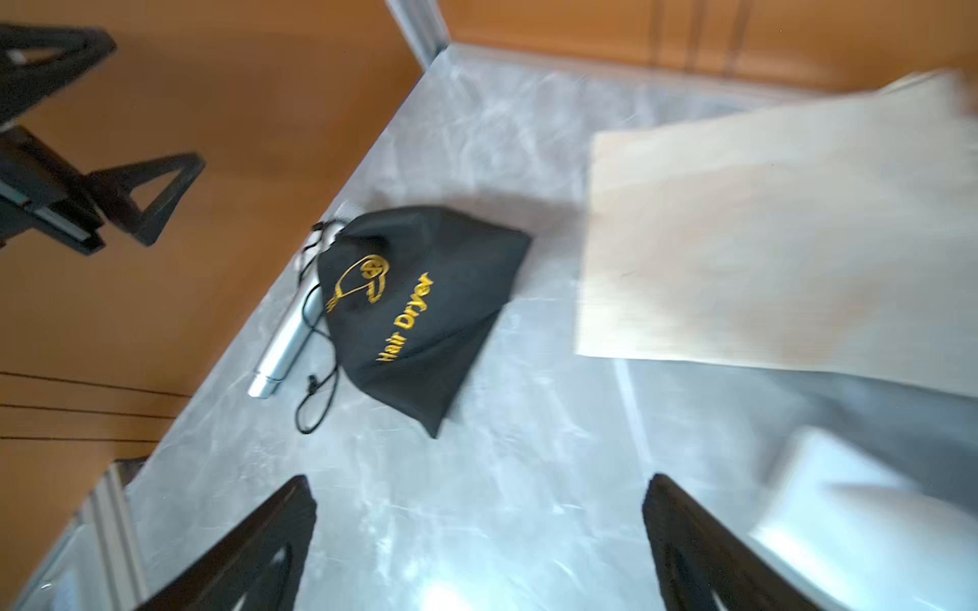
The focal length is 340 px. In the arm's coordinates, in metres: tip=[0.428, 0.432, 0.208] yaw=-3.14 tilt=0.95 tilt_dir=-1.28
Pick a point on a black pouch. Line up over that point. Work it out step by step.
Black pouch: pixel (419, 268)
Spot straight below the gripper: (574, 478)
Error right in the picture ≈ -0.097 m
Error up in the picture ≈ 0.143 m
Picture right, in the arm's axes = (cos(yaw), sin(yaw)) = (cos(-3.14), sin(-3.14)) = (-1.000, -0.002)
Picture up, in the arm's axes = (-sin(yaw), cos(yaw)) = (0.002, -1.000)
Move = error right · picture right + error up · picture up = -0.097 · (-1.000, -0.002) + 0.143 · (0.002, -1.000) = (0.097, -0.143) m
New position = tip + move = (0.428, 0.432) + (0.097, -0.143) = (0.525, 0.289) m
Distance to move = √(0.097² + (-0.143)²) = 0.173 m
Lined up already (within 0.02 m)? 0.173 ≥ 0.02, so no
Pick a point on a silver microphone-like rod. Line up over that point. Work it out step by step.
Silver microphone-like rod: pixel (290, 336)
Spot straight below the gripper: (574, 478)
Error right in the picture ≈ -0.294 m
Error up in the picture ≈ 0.129 m
Picture right, in the arm's axes = (cos(yaw), sin(yaw)) = (cos(-3.14), sin(-3.14)) = (-1.000, -0.002)
Picture up, in the arm's axes = (-sin(yaw), cos(yaw)) = (0.002, -1.000)
Move = error right · picture right + error up · picture up = -0.294 · (-1.000, -0.002) + 0.129 · (0.002, -1.000) = (0.294, -0.128) m
New position = tip + move = (0.428, 0.432) + (0.294, -0.128) = (0.722, 0.304) m
Distance to move = √(0.294² + (-0.128)²) = 0.321 m
Lined up already (within 0.02 m)? 0.321 ≥ 0.02, so no
